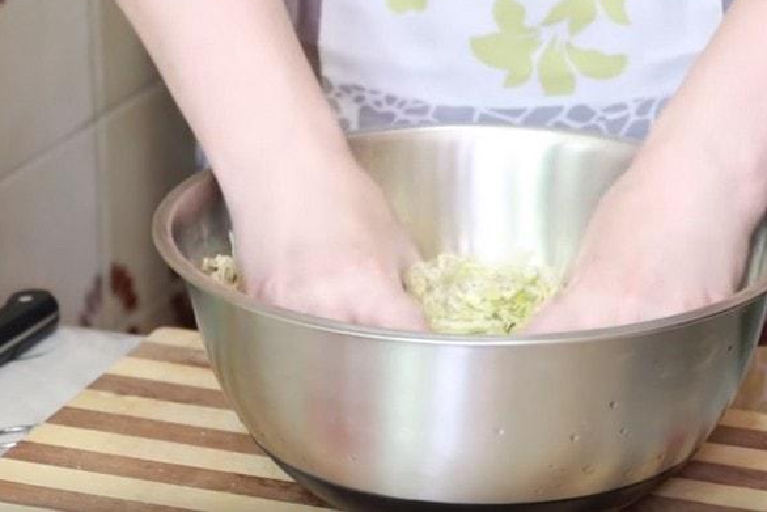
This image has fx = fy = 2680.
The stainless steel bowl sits 1.18 meters from the camera.
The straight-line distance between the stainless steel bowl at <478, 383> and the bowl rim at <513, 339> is 0.03 meters.
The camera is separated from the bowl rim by 1.17 meters.
